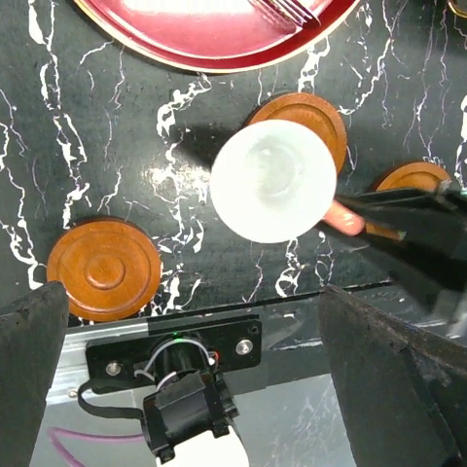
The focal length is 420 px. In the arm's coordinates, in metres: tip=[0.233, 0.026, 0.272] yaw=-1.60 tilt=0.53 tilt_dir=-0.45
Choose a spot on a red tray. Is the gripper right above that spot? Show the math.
Red tray: pixel (215, 36)
Where the gripper would land: (128, 149)
Error right in the picture ≈ 0.078 m
Error up in the picture ≈ 0.093 m
Picture right, in the arm's axes = (cos(yaw), sin(yaw)) = (cos(-1.60), sin(-1.60)) = (-0.029, -1.000)
Picture up, in the arm's axes = (-sin(yaw), cos(yaw)) = (1.000, -0.029)
Move = error right · picture right + error up · picture up = 0.078 · (-0.029, -1.000) + 0.093 · (1.000, -0.029) = (0.091, -0.081) m
New position = tip + move = (0.233, 0.026) + (0.091, -0.081) = (0.324, -0.055) m
Distance to move = √(0.091² + (-0.081)²) = 0.122 m
Lined up (within 0.02 m)? 0.122 ≥ 0.02, so no
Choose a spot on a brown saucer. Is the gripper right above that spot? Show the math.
Brown saucer: pixel (103, 260)
Where the gripper would land: (128, 149)
Error right in the picture ≈ -0.031 m
Error up in the picture ≈ -0.105 m
Picture right, in the arm's axes = (cos(yaw), sin(yaw)) = (cos(-1.60), sin(-1.60)) = (-0.029, -1.000)
Picture up, in the arm's axes = (-sin(yaw), cos(yaw)) = (1.000, -0.029)
Move = error right · picture right + error up · picture up = -0.031 · (-0.029, -1.000) + (-0.105) · (1.000, -0.029) = (-0.104, 0.034) m
New position = tip + move = (0.233, 0.026) + (-0.104, 0.034) = (0.129, 0.060) m
Distance to move = √((-0.104)² + 0.034²) = 0.109 m
Lined up (within 0.02 m)? 0.109 ≥ 0.02, so no
